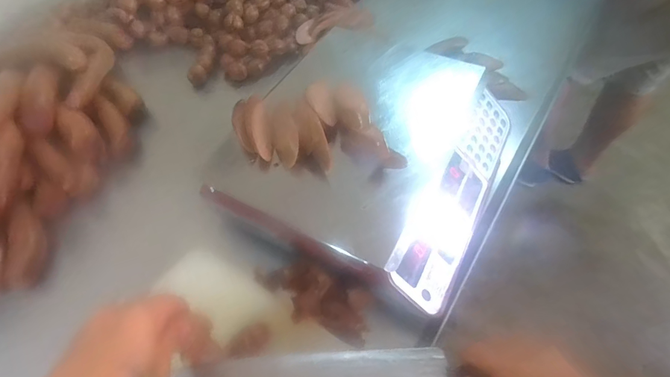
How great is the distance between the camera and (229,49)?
0.694 meters

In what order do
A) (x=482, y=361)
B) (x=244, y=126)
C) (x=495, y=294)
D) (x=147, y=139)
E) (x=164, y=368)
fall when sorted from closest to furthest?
(x=164, y=368) < (x=482, y=361) < (x=244, y=126) < (x=147, y=139) < (x=495, y=294)

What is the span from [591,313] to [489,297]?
40.5 cm

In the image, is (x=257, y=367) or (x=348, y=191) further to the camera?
(x=348, y=191)

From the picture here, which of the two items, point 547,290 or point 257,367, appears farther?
point 547,290

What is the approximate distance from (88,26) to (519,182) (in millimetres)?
1394

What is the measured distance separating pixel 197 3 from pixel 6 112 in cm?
38.8

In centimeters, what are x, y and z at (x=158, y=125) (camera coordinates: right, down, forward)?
(-31.0, -11.1, 66.1)

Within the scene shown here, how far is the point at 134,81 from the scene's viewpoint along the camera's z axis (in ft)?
2.440

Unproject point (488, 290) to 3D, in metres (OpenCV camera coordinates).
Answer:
(0.548, 0.365, 1.345)

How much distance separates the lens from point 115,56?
0.748m

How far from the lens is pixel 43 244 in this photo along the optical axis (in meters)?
0.513

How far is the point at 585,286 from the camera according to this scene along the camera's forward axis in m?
1.426

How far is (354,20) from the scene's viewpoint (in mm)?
759

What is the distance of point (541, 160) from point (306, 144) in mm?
1229

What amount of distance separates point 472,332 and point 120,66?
1274 mm

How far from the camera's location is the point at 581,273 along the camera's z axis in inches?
56.81

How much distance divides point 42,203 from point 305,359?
433 mm

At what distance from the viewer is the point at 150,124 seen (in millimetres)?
661

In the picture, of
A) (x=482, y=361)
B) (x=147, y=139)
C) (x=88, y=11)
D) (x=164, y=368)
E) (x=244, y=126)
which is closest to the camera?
(x=164, y=368)

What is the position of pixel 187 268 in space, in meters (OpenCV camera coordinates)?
(-0.188, 0.103, 0.481)

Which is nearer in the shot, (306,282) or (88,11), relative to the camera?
(306,282)

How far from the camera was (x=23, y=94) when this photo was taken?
1.835 ft
